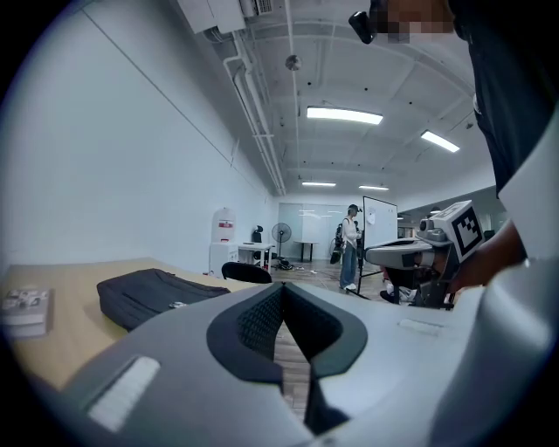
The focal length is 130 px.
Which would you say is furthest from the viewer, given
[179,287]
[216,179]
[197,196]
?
[216,179]

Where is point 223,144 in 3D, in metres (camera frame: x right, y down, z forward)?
(-0.797, -1.063, 1.588)

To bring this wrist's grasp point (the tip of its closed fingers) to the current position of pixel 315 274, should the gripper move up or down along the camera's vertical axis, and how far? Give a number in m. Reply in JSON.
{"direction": "down", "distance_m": 1.204}

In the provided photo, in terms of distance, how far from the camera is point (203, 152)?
1255 mm

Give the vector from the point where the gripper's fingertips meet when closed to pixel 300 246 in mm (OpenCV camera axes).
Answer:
(636, 805, 4262)

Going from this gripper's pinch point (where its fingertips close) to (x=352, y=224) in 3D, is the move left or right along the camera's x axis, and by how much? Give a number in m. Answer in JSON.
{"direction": "right", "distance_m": 1.253}

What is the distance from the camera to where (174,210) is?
0.979 m

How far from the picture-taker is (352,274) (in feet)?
6.850

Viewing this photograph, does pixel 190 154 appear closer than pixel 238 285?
No

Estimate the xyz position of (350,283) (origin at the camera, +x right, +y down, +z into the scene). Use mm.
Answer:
(1246, 1113, 2072)

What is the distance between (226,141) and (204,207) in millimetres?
1022

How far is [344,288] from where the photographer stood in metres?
2.076

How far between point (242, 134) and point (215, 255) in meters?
2.071

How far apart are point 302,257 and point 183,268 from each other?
11.755 ft

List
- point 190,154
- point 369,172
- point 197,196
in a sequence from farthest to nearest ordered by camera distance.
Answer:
point 369,172
point 197,196
point 190,154

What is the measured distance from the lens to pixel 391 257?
14.3cm

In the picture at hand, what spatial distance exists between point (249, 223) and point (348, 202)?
341.9 centimetres

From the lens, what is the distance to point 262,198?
3.577 meters

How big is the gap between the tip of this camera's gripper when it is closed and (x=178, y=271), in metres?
0.849

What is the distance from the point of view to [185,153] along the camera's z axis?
1003 mm

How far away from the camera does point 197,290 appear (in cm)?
40.6

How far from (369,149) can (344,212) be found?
2122 mm

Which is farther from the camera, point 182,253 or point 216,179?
point 216,179

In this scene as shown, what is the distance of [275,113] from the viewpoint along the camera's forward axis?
2.216m

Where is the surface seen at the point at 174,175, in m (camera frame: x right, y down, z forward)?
(-0.924, -0.401, 0.927)

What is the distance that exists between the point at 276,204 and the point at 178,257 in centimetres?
366.8

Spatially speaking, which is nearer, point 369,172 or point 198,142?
point 198,142
